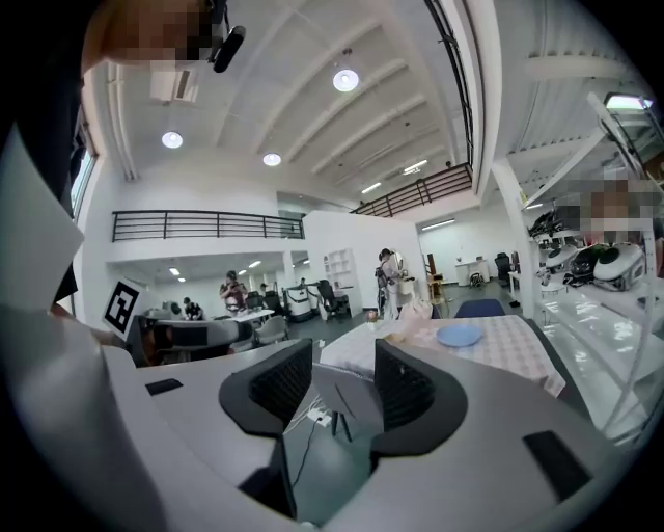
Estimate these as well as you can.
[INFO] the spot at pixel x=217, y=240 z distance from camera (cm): 382.8
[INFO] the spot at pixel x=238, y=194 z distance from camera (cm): 465.0
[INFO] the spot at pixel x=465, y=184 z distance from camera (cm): 359.0
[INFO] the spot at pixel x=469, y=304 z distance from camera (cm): 97.3
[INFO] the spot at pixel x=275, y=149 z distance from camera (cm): 521.1
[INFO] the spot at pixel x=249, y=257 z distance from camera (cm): 501.1
